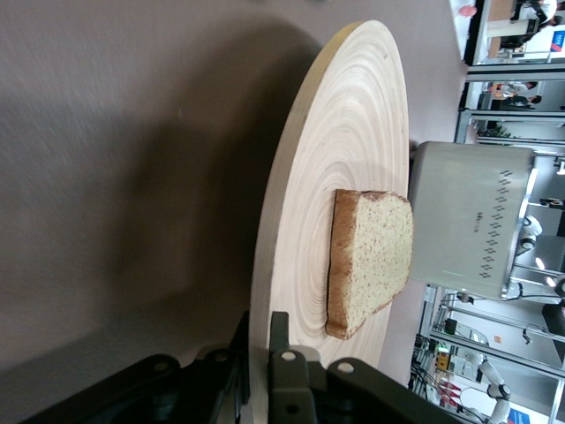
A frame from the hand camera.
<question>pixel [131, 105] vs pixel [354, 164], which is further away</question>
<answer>I'd go with pixel [354, 164].</answer>
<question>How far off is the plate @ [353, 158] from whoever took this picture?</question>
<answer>Approximately 10.1 in.</answer>
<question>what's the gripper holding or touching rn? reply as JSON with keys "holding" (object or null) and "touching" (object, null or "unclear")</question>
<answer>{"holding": null, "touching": "unclear"}</answer>
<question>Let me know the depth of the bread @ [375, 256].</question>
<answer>11.1 in from the camera.</answer>
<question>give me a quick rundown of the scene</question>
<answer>The view is sideways, showing a slice of bread on a round wooden board on a table, with a pale toaster-like box with a zigzag pattern next to it. Black gripper fingers come in from the bottom edge. Behind is a lab-like space with metal framing, white robot arms and a few people.</answer>
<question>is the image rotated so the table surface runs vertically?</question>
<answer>Yes, the view is turned on its side.</answer>
